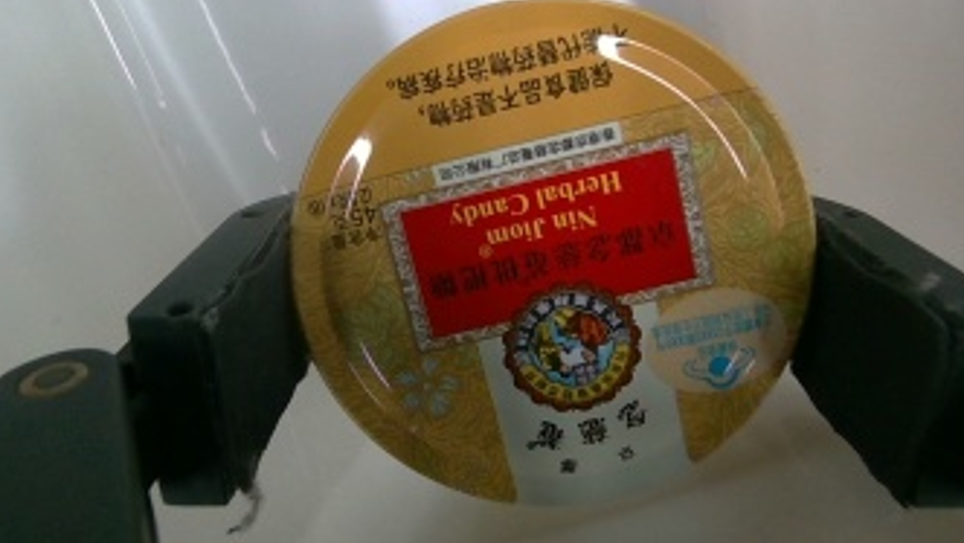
> What's the distance from my viewpoint to the round yellow candy tin at <556, 230>? (Unit: centimeters)
7.7 centimeters
> Do you know how wide the round yellow candy tin at <556, 230> is? (Unit: centimeters)
6.5 centimeters
